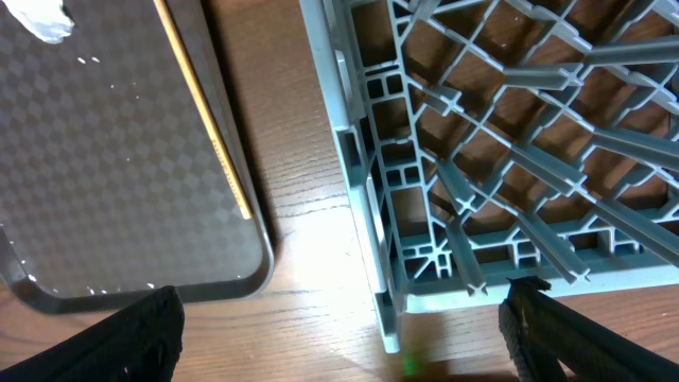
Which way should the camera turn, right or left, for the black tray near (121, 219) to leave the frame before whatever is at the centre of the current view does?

Right.

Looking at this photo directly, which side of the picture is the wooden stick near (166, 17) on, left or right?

Left.

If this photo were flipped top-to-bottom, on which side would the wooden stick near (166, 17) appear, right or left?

Left.

